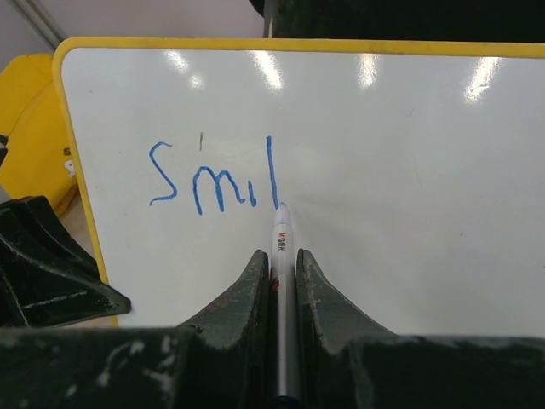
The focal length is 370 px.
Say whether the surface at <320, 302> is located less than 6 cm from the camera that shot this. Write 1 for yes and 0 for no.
0
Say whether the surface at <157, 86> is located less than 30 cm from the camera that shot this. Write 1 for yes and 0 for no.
1
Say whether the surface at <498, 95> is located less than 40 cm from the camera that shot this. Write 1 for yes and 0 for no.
1
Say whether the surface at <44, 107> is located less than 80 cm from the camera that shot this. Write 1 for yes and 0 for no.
1
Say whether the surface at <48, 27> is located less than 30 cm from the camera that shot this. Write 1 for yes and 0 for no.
0
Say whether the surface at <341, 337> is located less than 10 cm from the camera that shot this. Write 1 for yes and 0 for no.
1
